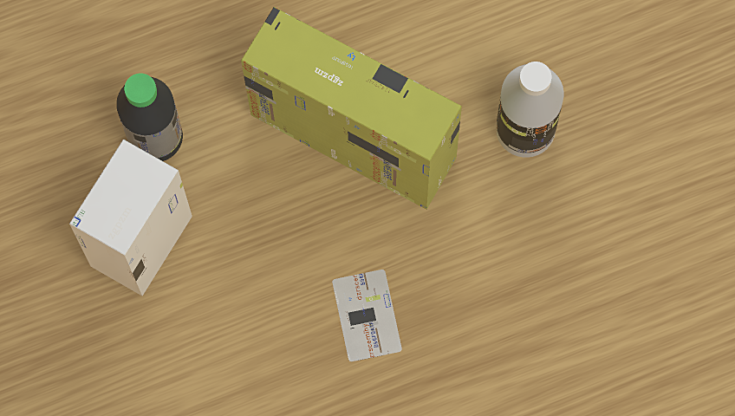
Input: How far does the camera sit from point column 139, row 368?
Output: 2.27 meters
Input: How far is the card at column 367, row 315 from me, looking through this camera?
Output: 2.28 meters
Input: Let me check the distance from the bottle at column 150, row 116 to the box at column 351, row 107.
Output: 0.20 meters
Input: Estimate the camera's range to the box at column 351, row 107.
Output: 2.16 meters
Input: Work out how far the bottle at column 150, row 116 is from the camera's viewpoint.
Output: 2.21 meters
